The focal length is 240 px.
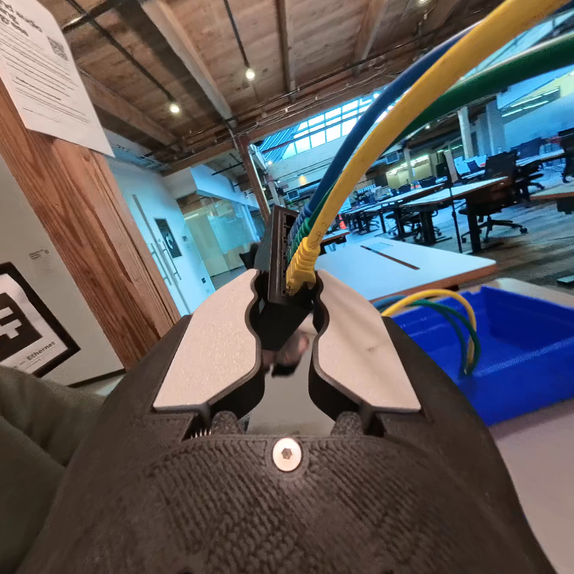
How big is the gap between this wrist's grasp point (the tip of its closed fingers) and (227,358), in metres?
0.078

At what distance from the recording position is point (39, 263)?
267.1 cm

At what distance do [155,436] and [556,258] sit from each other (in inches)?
132.13

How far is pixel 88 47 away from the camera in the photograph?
2562 mm

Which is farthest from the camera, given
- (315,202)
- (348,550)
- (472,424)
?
(315,202)

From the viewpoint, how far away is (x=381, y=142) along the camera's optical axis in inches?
2.70

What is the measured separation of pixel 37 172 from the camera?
2.182 ft

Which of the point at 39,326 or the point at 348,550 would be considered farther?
the point at 39,326

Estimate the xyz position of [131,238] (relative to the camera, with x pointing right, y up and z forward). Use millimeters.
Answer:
(-521, 164, 807)

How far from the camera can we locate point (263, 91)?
443.3 cm

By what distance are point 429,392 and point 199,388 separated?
64mm

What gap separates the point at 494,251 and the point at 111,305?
3696 millimetres

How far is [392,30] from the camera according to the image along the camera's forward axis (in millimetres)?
3959

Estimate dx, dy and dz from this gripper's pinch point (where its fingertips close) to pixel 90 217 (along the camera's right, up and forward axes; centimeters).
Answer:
(-56.7, 19.2, 54.9)

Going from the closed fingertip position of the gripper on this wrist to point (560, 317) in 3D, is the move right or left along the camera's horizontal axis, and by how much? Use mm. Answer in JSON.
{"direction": "right", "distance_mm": 424}

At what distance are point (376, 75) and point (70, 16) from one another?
4.531 metres

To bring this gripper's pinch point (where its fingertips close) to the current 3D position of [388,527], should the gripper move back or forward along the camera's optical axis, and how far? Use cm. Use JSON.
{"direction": "back", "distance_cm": 10.4}

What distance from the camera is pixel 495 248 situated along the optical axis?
9.588 feet

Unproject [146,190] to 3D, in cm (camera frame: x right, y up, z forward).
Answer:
(-258.5, 176.8, 441.6)

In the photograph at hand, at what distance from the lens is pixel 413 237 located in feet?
14.760

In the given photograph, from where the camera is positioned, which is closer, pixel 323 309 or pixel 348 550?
pixel 348 550

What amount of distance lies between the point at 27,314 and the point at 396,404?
3.194ft

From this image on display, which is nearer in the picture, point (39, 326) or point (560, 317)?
point (560, 317)

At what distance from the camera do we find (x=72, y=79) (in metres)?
0.760

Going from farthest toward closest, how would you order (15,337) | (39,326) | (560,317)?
(39,326) > (15,337) > (560,317)

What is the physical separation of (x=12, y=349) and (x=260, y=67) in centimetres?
482.9

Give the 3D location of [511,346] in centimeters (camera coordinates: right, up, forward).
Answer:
(42.5, -11.4, 45.7)
